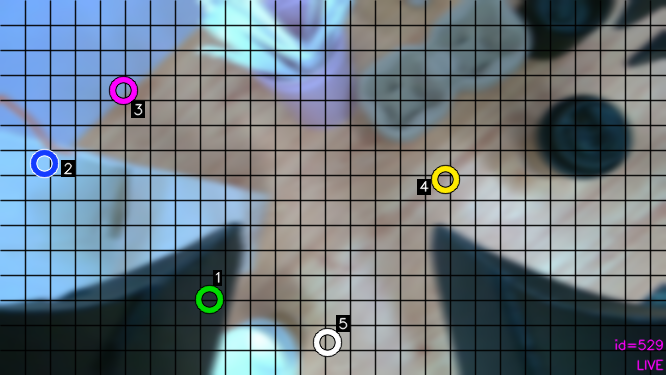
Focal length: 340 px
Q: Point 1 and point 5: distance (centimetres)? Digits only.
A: 38.8
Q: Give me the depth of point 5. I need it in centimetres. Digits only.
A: 45.8
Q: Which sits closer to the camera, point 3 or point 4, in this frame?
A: point 4
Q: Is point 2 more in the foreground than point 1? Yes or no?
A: No
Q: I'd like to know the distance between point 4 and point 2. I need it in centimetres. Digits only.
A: 48.0
